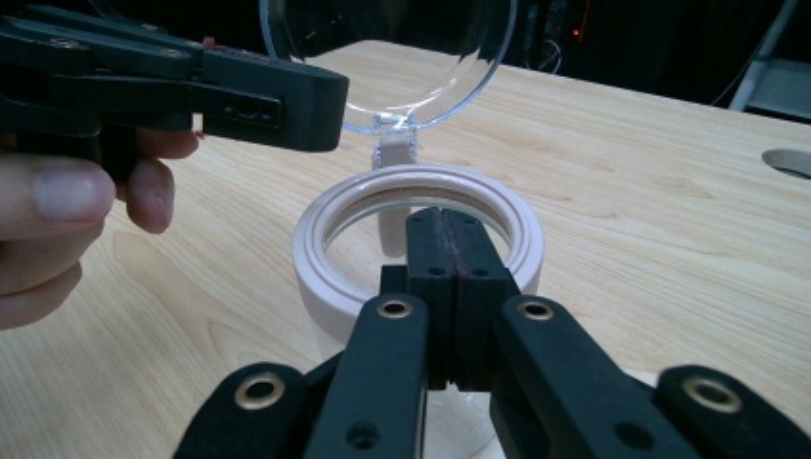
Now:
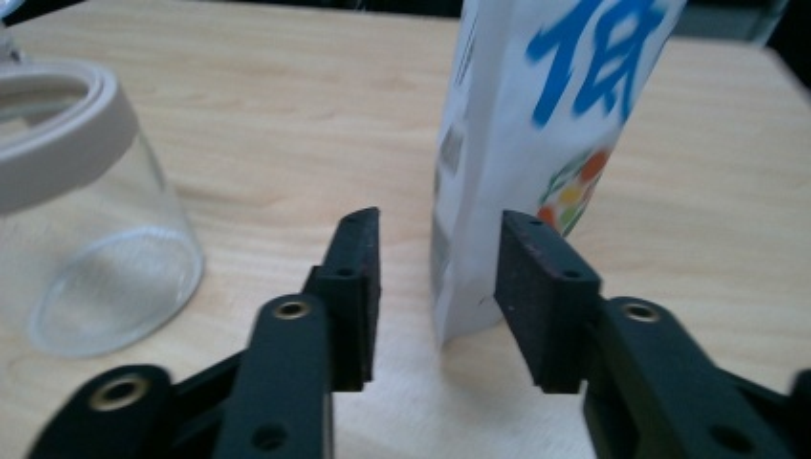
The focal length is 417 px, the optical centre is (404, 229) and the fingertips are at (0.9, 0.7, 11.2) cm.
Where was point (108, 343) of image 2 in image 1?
out of view
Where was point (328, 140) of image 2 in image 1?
[617, 247]
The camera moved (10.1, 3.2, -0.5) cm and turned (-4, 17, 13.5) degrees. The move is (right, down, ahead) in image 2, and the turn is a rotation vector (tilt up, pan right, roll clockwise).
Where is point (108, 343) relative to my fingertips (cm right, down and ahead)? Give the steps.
In image 1: out of view, so can't triangulate
Estimated depth ~ 16.7 cm
Right of the camera = (x - centre x) * depth / focal length = (108 - 404) * 16.7 / 417 = -11.9 cm
Down from the camera = (y - centre y) * depth / focal length = (343 - 229) * 16.7 / 417 = 4.6 cm
From the fingertips = (right, down, depth) - fingertips = (-11.9, 4.6, 16.7) - (0.9, 0.7, 11.2) = (-12.8, 3.9, 5.5) cm
Between the fingers? no
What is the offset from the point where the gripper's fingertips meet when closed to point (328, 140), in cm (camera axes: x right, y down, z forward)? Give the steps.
In image 1: (617, 247)
Lens distortion: small
Without the rotation = (617, 247) rotated by (4, -17, -13.5) degrees = (475, 186)
Parallax in x = 475 - 328 = 147 px
Pixels from centre = 475 - 404 = 71 px
Depth = (focal length * move right - pixels from centre * move ahead) / parallax = (417 * 10.1 - 71 * (-0.5)) / 147 = (4211.7 - (-35.5)) / 147 = 4247.2 / 147 = 28.9 cm
Right of the camera = (x - centre x) * depth / focal length = (328 - 404) * 28.9 / 417 = -5.3 cm
Down from the camera = (y - centre y) * depth / focal length = (140 - 229) * 28.9 / 417 = -6.2 cm
From the fingertips = (right, down, depth) - fingertips = (-5.3, -6.2, 28.9) - (0.9, 0.7, 11.2) = (-6.2, -6.9, 17.7) cm
Between the fingers? no
